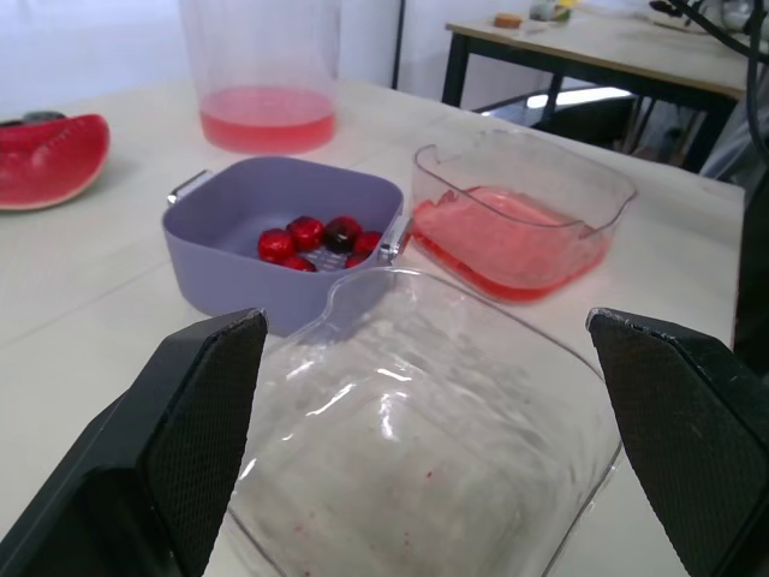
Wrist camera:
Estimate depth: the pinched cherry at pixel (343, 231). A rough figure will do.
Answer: roughly 0.37 m
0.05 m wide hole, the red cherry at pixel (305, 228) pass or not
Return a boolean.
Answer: true
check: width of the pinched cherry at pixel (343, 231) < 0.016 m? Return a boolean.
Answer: false
